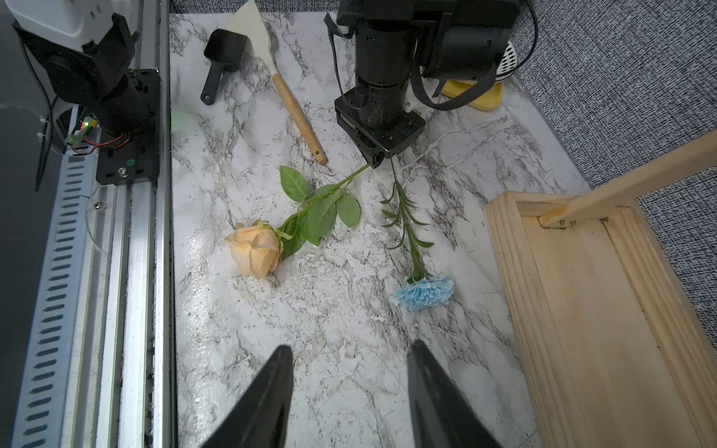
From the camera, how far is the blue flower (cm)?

Approx. 30.3 cm.

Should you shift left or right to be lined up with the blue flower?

Right.

